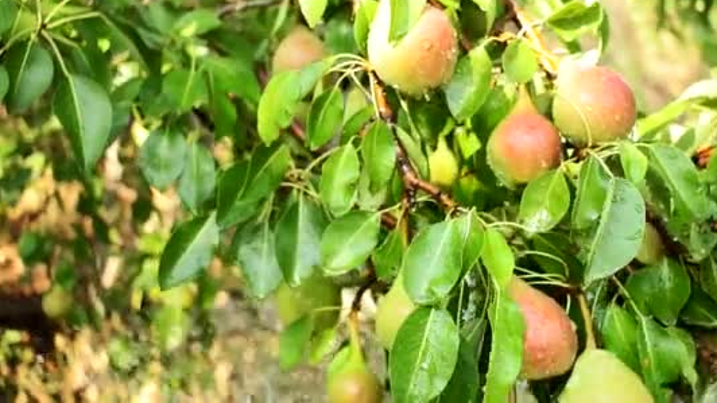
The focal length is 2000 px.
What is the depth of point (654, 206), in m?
1.277
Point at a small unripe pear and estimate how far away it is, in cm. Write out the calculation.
Location: (543, 333)
Opposite edges: (520, 279), (557, 375)
Size in the image = sqrt((557 - 520)**2 + (375 - 279)**2) = 103 px
Actual size ~ 5.9 cm
Depth = focal length * actual size / size in the image = 2000 * 5.9 / 103 = 114.6 cm
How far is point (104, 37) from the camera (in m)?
1.408
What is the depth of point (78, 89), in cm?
129.8
